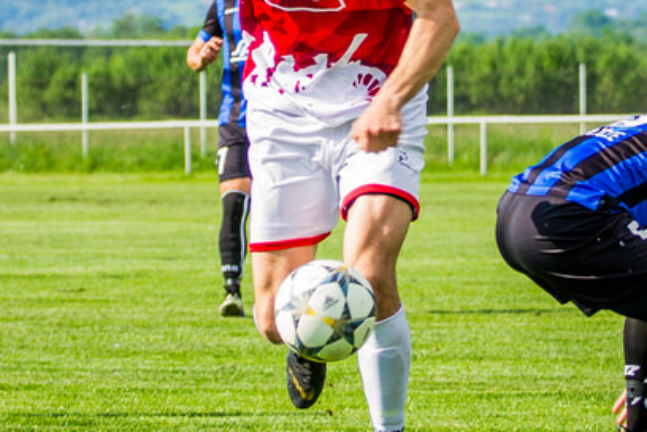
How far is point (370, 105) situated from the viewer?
31.7 feet

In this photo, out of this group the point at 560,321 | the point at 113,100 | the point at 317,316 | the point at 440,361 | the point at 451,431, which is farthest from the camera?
the point at 113,100

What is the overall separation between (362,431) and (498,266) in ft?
43.8

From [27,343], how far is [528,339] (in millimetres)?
2605

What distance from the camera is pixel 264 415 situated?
11755 millimetres

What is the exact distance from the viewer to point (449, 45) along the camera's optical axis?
9614 mm

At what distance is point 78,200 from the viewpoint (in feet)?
147

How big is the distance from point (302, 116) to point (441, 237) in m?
19.6

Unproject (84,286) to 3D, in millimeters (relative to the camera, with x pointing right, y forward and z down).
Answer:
(-1670, 21628, 493)

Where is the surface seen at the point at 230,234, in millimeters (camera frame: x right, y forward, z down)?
(-565, 18785, 111)

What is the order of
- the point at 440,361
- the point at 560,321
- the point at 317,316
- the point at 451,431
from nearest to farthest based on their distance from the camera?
1. the point at 317,316
2. the point at 451,431
3. the point at 440,361
4. the point at 560,321

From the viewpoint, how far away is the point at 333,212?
34.9ft

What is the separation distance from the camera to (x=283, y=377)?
13.6 meters

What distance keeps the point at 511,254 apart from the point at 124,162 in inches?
2127

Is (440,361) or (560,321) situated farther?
(560,321)

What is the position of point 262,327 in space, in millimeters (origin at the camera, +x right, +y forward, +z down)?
(-214, 10814, 392)

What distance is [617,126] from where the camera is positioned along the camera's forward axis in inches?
387

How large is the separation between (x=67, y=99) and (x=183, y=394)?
6068cm

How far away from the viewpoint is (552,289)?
985cm

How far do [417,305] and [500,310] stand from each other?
74 cm

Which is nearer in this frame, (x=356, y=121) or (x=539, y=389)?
(x=356, y=121)

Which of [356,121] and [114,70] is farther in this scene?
[114,70]

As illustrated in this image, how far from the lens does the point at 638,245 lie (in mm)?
9309
